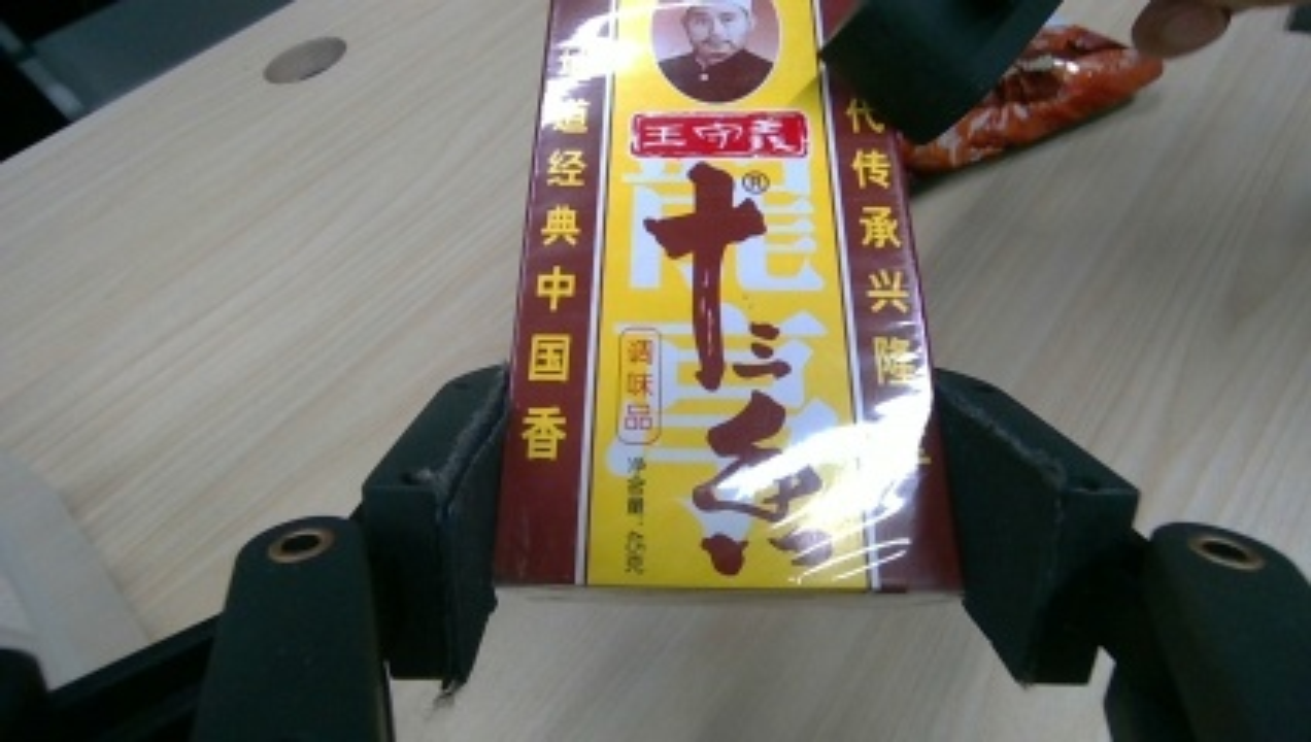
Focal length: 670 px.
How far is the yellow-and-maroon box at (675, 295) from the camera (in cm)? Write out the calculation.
Actual size ~ 5.6 cm
Endpoints: (520, 295), (919, 295)
Size in the image = 919 - 520 = 399 px
Depth = focal length * actual size / size in the image = 670 * 5.6 / 399 = 9.4 cm
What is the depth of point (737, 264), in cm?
9.5
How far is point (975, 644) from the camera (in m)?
0.154
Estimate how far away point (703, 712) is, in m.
0.155
